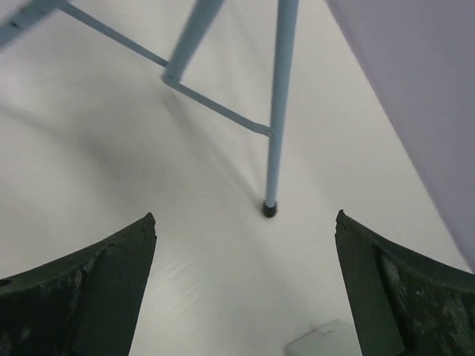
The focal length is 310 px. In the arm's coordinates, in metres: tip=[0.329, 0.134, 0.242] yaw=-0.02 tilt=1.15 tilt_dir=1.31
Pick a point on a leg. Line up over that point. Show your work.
Leg: at (284, 56)
Going straight down, the gripper lands at: (153, 239)
Offset right in the picture ≈ 0.046 m
Offset up in the picture ≈ 0.121 m
Picture right, in the arm's axes = (cos(yaw), sin(yaw)) = (cos(-0.02), sin(-0.02)) = (1.000, -0.020)
Picture up, in the arm's axes = (-sin(yaw), cos(yaw)) = (0.020, 1.000)
Move = offset right × picture right + offset up × picture up = 0.046 × (1.000, -0.020) + 0.121 × (0.020, 1.000) = (0.048, 0.120) m
Target = tip + move = (0.329, 0.134) + (0.048, 0.120) = (0.377, 0.254) m
Distance to move = √(0.048² + 0.120²) = 0.129 m
Lined up to begin with (within 0.02 m)? 0.129 ≥ 0.02, so no
